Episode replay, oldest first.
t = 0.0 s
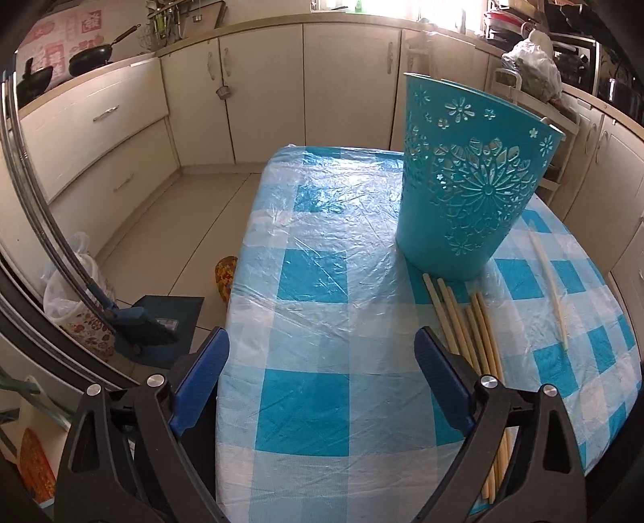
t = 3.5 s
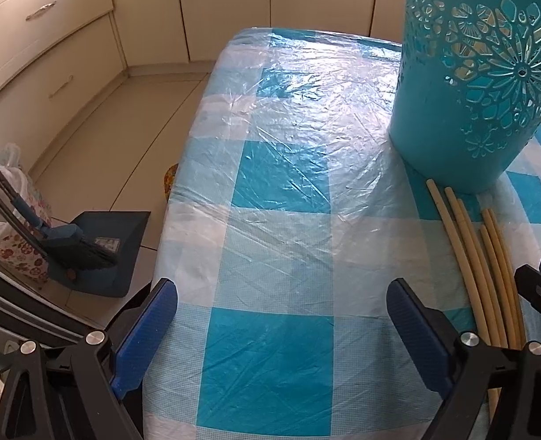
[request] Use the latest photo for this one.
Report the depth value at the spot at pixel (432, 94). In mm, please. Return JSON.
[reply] {"value_mm": 122}
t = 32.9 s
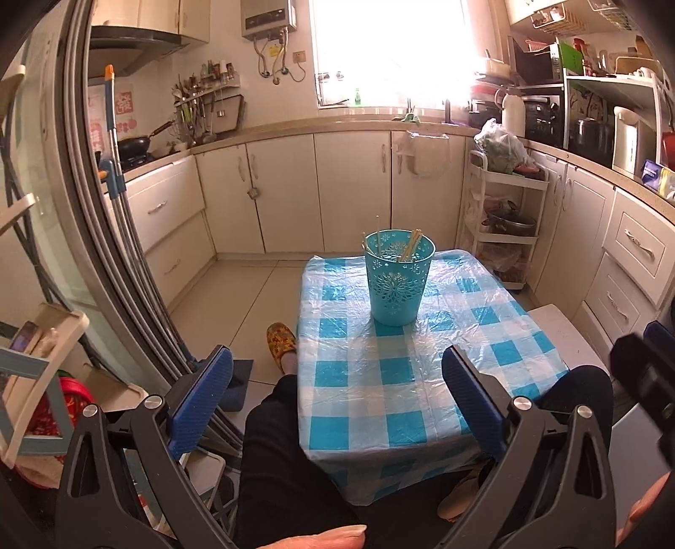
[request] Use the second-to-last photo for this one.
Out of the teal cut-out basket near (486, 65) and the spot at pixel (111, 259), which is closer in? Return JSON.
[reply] {"value": "teal cut-out basket near (486, 65)"}
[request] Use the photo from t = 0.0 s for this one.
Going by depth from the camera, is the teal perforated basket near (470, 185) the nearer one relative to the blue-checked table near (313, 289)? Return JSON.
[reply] {"value": true}
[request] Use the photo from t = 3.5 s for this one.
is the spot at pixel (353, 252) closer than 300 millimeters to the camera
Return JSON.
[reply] {"value": true}
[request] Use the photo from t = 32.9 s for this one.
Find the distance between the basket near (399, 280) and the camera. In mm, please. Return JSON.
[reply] {"value_mm": 434}
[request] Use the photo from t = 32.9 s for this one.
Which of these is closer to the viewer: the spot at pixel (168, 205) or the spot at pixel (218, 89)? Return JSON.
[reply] {"value": "spot at pixel (168, 205)"}
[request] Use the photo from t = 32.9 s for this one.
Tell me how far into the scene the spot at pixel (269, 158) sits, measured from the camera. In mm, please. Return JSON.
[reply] {"value_mm": 1211}
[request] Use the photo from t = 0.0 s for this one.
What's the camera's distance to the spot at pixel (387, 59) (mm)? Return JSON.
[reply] {"value_mm": 675}
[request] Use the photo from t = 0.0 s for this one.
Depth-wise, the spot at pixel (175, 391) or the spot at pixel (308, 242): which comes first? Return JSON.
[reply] {"value": "spot at pixel (175, 391)"}
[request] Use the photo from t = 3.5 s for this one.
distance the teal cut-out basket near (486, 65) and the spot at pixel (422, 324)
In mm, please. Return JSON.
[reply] {"value_mm": 120}
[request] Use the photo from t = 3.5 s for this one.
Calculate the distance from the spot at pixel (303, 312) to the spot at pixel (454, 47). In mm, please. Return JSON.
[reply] {"value_mm": 149}
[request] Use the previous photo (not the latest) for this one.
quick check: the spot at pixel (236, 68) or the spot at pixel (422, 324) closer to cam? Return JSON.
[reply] {"value": "spot at pixel (422, 324)"}
